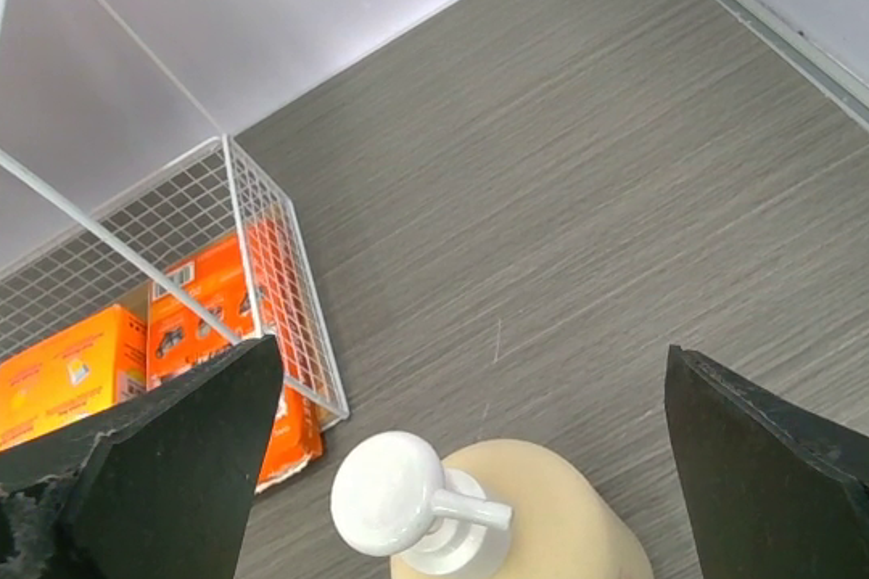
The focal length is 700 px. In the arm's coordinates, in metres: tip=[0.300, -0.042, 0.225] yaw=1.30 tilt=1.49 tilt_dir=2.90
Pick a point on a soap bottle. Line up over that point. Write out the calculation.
Soap bottle: pixel (520, 555)
Spot straight below the gripper: (596, 500)
Gap right in the image ~ -0.019 m
Gap up in the image ~ -0.021 m
Image right, in the arm's axes = (cos(yaw), sin(yaw)) = (cos(1.30), sin(1.30)) = (0.267, 0.964)
Image up, in the arm's axes = (-sin(yaw), cos(yaw)) = (-0.964, 0.267)
Move = gap right * image right + gap up * image up = -0.019 * (0.267, 0.964) + (-0.021) * (-0.964, 0.267) = (0.015, -0.024) m
Goal = tip + move = (0.300, -0.042) + (0.015, -0.024) = (0.315, -0.066) m
Distance to move = sqrt(0.015**2 + (-0.024)**2) = 0.028 m
Lined up before moving (within 0.02 m)? 0.028 >= 0.02, so no
